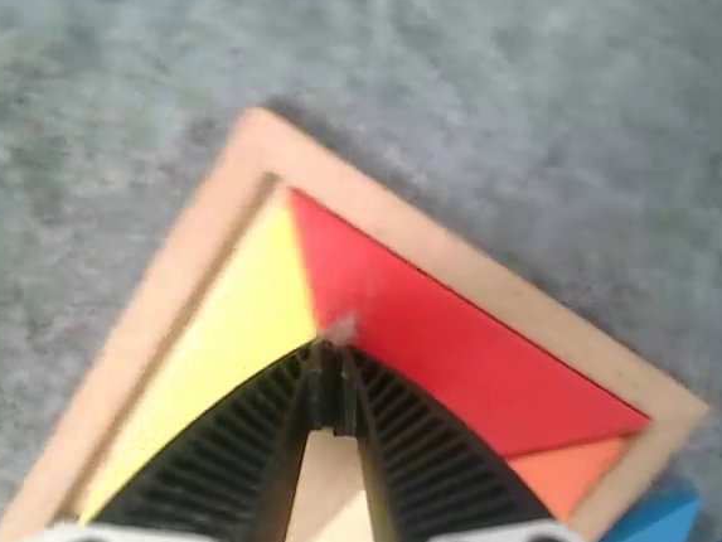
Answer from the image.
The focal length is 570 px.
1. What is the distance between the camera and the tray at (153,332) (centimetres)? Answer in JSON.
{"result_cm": 12.5}
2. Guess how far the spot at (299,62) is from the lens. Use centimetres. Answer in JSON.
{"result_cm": 11.5}
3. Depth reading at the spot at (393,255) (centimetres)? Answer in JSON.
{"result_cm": 11.9}
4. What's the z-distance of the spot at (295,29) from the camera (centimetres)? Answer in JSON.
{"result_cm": 11.3}
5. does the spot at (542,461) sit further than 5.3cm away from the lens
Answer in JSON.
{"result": true}
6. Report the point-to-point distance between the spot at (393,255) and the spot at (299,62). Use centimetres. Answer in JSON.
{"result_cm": 4.3}
